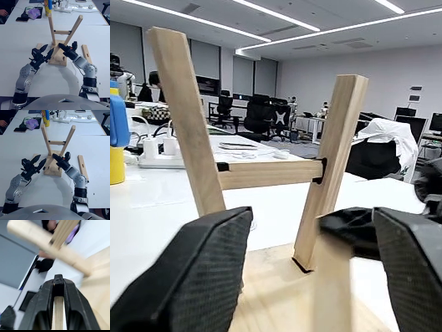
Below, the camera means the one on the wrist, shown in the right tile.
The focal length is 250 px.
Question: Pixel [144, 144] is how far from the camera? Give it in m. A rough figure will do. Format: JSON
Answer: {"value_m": 0.75}

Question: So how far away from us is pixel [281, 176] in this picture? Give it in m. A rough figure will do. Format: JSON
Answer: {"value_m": 0.25}

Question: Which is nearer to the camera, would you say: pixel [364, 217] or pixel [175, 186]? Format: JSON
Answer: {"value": "pixel [364, 217]"}

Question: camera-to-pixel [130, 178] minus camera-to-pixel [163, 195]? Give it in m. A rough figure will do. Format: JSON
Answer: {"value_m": 0.09}

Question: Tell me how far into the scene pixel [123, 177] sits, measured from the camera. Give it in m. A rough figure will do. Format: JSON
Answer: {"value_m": 0.62}

